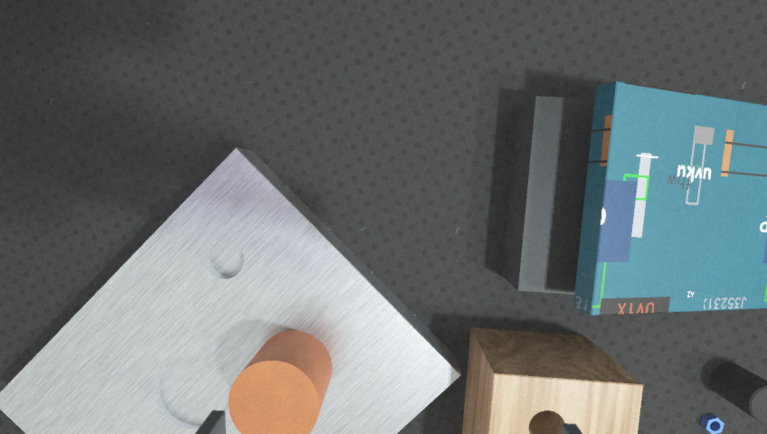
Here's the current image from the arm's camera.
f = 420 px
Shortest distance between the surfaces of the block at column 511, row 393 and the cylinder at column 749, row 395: 78 millimetres
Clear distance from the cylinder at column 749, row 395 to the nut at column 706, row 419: 13 millimetres
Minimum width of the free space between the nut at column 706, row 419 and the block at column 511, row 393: 76 millimetres
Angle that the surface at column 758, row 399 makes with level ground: 2°
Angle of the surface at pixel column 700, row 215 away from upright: 71°
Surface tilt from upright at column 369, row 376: 90°
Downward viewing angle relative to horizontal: 85°
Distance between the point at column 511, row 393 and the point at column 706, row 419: 154 millimetres
